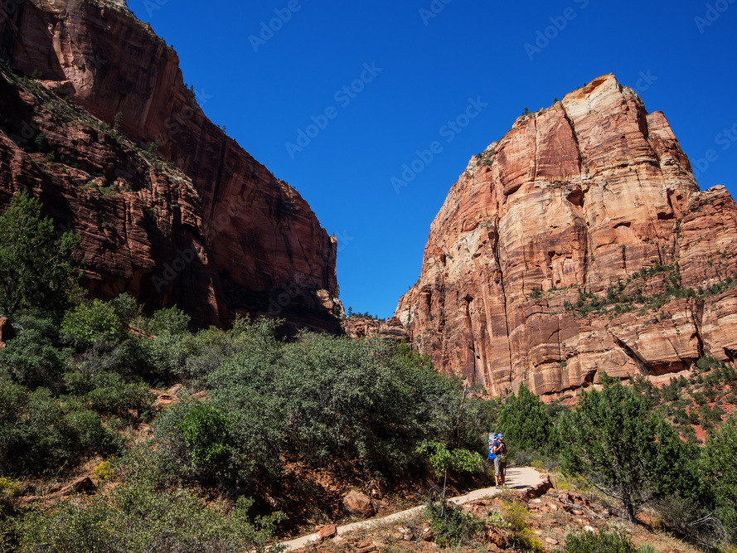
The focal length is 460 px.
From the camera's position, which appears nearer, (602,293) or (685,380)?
(685,380)

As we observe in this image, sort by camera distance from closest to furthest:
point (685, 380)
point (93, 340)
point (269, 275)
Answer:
point (93, 340)
point (685, 380)
point (269, 275)

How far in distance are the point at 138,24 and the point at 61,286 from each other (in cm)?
4599

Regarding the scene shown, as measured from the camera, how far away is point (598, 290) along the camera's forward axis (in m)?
58.9

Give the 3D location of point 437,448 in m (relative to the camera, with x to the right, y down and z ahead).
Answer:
(1.97, 4.89, 13.18)

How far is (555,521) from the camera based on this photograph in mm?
12099

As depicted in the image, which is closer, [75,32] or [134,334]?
[134,334]

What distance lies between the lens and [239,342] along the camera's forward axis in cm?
2727

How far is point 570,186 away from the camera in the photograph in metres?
66.3

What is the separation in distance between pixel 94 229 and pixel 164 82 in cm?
2875

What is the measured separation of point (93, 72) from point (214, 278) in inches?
1013

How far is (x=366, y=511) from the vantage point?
12.3 m

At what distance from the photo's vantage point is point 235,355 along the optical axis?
19965 mm

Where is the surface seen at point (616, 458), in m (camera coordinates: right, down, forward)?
(7.92, 5.82, 14.62)

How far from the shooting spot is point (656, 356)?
48.7 meters

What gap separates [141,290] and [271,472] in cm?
3479

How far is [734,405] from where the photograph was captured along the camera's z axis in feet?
128

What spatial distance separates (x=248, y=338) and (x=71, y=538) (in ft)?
74.9

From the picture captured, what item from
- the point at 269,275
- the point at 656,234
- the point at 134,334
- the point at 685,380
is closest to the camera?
the point at 134,334

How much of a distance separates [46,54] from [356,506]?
59279mm

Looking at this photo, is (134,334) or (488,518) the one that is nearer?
(488,518)

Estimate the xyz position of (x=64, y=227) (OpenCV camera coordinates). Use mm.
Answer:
(-22830, -3674, 35597)

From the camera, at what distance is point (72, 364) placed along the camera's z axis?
17.6m
